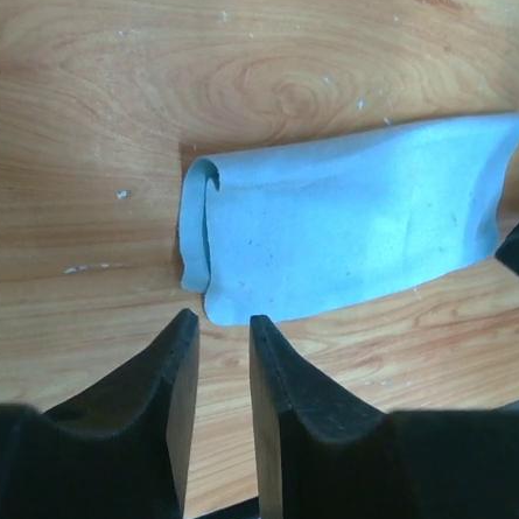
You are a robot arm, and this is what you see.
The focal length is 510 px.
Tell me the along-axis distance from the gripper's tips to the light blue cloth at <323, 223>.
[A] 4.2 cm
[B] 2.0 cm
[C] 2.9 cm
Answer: [A] 4.2 cm
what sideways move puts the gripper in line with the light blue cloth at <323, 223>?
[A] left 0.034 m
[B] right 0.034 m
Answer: [B] right 0.034 m
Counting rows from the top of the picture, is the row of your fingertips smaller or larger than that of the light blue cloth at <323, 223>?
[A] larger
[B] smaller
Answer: [A] larger
